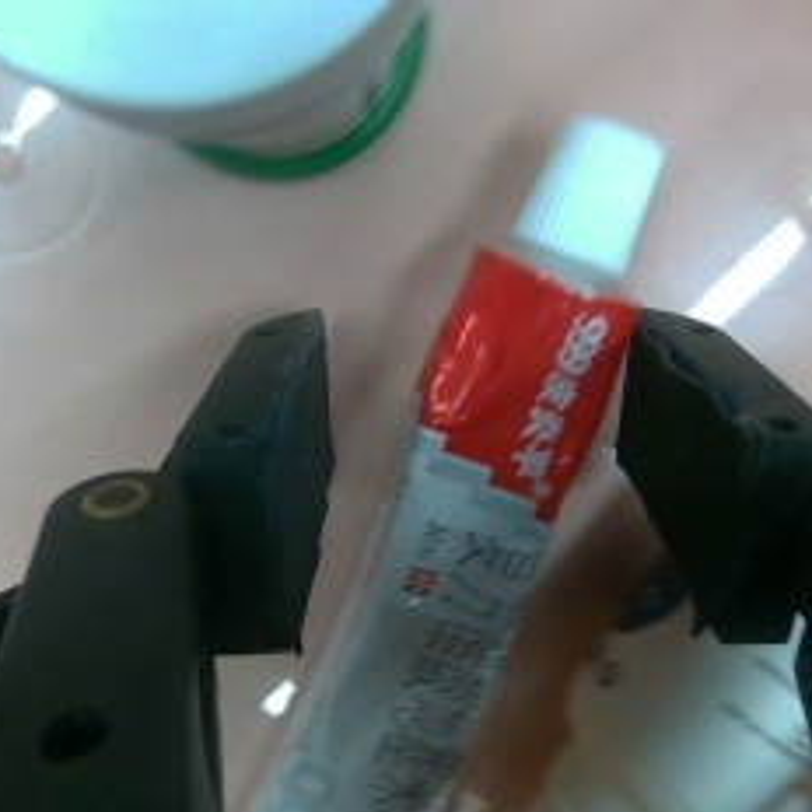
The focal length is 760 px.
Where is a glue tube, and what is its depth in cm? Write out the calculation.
Pixel: (533, 337)
Opposite edges: (406, 469), (550, 525)
Size in the image = √((550 - 406)² + (525 - 469)²) = 155 px
Physical size ≈ 1.7 cm
Distance = focal length × physical size / size in the image = 760 × 1.7 / 155 = 8.3 cm
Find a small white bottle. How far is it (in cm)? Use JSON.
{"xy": [687, 754], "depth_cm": 9.2}
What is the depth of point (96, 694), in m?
0.045
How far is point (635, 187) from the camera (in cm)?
8.7
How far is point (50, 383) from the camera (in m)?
0.105
